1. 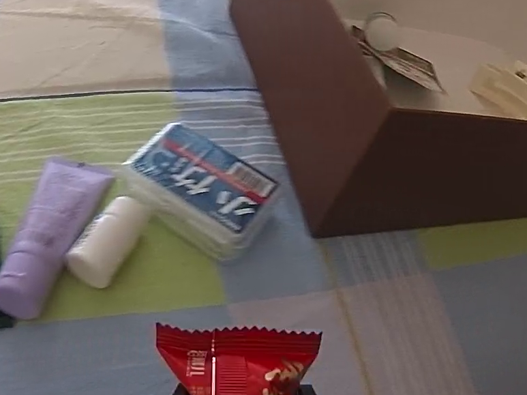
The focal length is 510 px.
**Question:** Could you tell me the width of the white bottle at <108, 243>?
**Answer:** roughly 0.03 m

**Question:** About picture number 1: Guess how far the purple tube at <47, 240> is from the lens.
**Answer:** roughly 0.25 m

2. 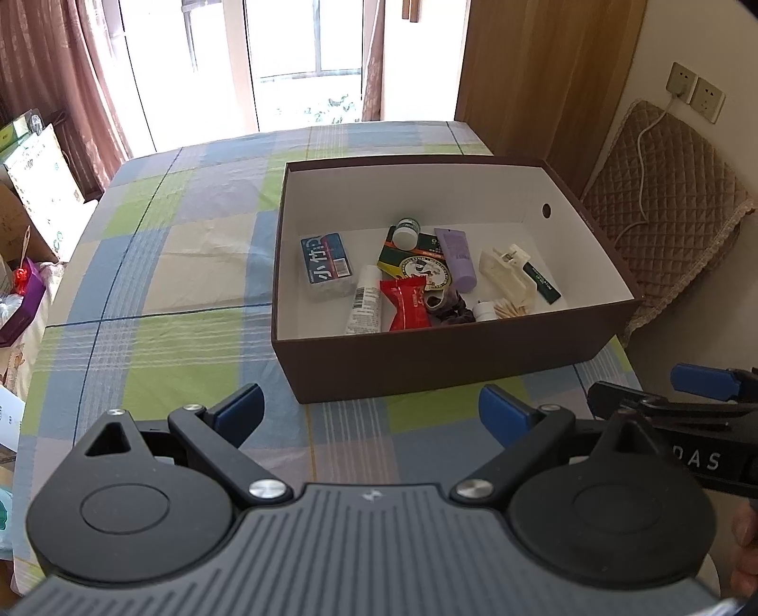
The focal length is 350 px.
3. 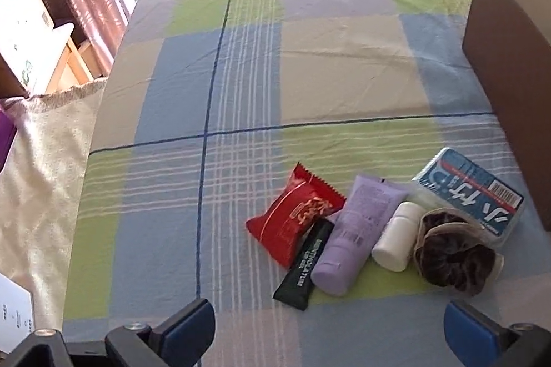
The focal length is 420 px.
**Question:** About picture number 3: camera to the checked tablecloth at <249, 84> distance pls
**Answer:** roughly 0.41 m

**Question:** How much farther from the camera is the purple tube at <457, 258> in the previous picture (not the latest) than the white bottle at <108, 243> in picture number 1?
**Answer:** 0.16 m

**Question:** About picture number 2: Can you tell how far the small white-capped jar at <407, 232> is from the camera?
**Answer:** roughly 0.44 m

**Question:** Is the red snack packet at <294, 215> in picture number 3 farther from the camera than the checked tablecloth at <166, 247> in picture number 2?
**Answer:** nope

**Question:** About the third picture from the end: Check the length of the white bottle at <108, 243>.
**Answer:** roughly 0.05 m

